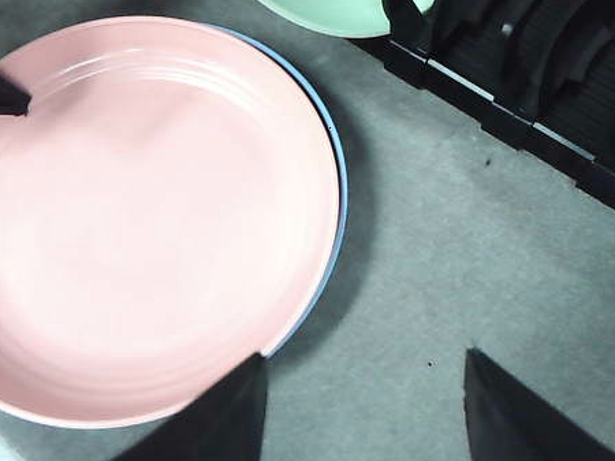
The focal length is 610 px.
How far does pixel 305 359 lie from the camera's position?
0.988ft

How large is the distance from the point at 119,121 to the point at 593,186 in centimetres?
25.0

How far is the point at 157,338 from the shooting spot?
30.6cm

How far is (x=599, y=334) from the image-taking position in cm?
28.2

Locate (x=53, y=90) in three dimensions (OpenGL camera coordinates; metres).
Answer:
(-0.134, 0.074, -0.342)

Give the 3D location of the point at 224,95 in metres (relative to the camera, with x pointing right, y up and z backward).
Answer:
(-0.044, 0.073, -0.336)

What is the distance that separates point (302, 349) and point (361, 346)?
29 mm

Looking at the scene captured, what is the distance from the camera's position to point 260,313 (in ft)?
0.98

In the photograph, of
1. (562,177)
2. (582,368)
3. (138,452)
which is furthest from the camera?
(562,177)

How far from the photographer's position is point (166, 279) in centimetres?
31.6

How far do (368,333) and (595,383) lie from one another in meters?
0.11

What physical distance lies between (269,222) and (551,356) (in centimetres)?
15.1

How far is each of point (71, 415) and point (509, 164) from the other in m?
0.24

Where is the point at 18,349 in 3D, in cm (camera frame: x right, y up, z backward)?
(-13.4, -5.5, -30.3)

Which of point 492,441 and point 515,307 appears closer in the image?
point 492,441

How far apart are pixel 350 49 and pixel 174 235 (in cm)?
14.1

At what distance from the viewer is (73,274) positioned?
0.32 m

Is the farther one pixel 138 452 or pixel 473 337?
pixel 473 337

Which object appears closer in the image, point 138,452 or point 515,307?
point 138,452

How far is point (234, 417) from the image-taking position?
101 millimetres

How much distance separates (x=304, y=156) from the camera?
0.31 meters

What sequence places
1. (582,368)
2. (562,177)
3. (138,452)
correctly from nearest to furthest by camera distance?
(138,452) < (582,368) < (562,177)

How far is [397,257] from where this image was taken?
0.31m
